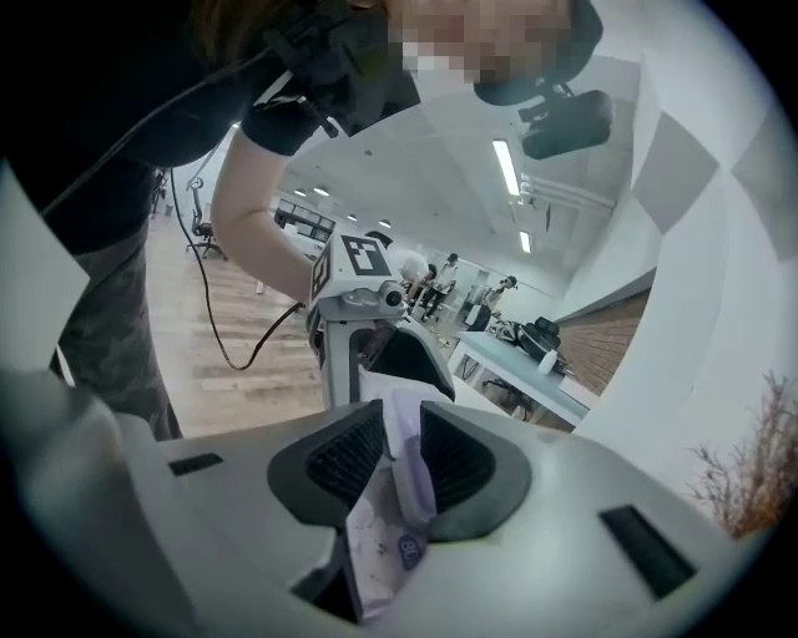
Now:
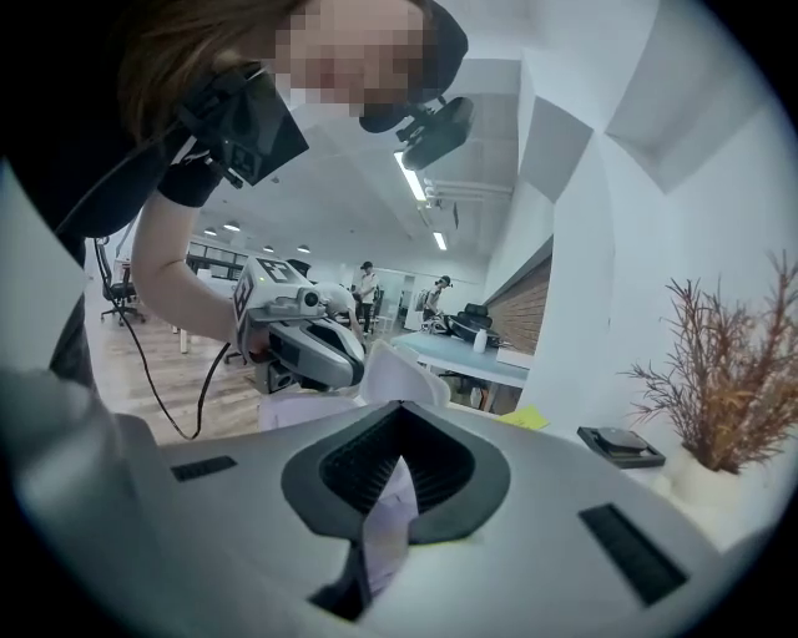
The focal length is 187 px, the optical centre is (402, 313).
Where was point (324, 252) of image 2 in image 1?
[405, 229]
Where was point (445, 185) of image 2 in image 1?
[543, 183]
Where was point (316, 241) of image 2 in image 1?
[398, 217]
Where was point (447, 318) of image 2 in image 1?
[517, 326]
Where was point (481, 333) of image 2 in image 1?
[552, 354]
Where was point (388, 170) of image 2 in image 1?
[483, 158]
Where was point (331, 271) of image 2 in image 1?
[409, 248]
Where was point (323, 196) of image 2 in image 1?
[413, 175]
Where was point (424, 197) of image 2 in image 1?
[518, 192]
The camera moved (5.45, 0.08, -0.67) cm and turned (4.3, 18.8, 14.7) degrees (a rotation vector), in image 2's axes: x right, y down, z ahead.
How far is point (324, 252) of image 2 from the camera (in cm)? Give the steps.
In image 1: (405, 229)
Lens distortion: small
With the camera's turn undone = (405, 229) rotated by (-4.3, -18.8, -14.7) degrees = (322, 250)
Shift in x = 322 - 324 = -2 px, too small to triangulate
Estimated depth ≈ 483.7 cm
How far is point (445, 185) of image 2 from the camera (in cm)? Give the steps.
In image 1: (543, 183)
Lens distortion: too large to triangulate
Estimated depth ≈ 251.3 cm
